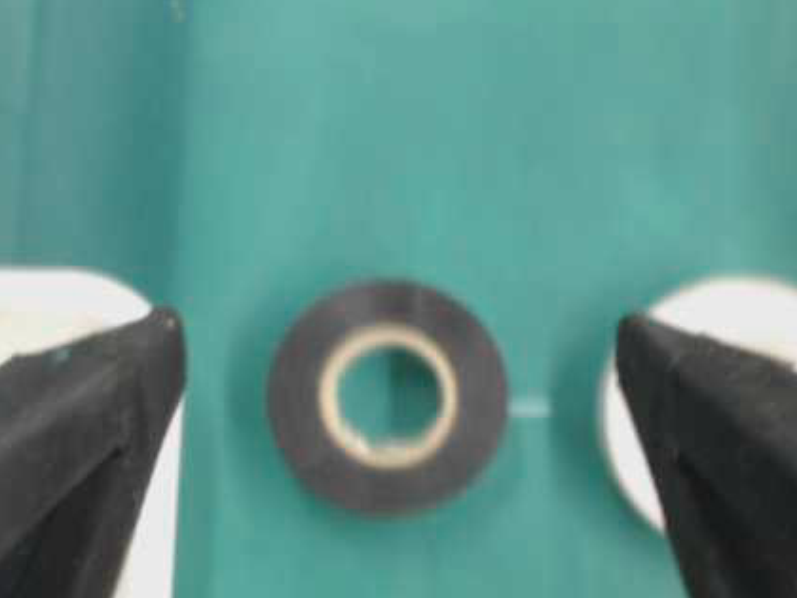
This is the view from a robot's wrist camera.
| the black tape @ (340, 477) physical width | 7 centimeters |
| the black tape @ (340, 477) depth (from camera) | 34 centimeters |
